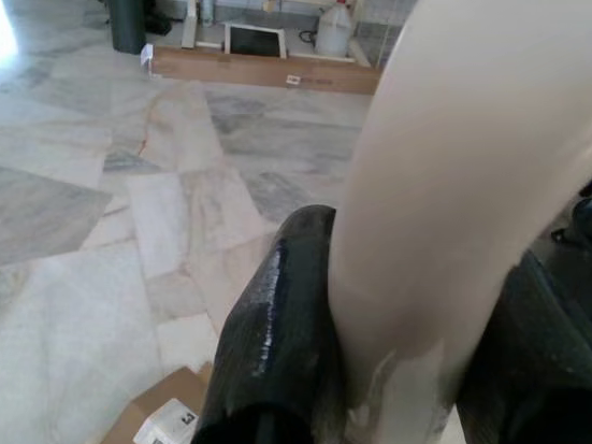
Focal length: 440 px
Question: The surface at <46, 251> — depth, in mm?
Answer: The camera is 947 millimeters from the surface at <46, 251>.

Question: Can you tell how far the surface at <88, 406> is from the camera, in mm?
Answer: Maybe 739 millimeters.

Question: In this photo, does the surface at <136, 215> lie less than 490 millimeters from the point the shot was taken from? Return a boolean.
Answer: False

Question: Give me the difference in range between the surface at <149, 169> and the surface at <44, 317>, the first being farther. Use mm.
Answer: 337 millimeters, approximately.

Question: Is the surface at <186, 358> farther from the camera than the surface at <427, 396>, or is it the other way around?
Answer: The surface at <186, 358>, it's more distant.

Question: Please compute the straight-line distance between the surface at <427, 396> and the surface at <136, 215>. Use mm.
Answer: About 1067 millimeters.

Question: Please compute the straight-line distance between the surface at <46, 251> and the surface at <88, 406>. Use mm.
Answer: Roughly 372 millimeters in a straight line.

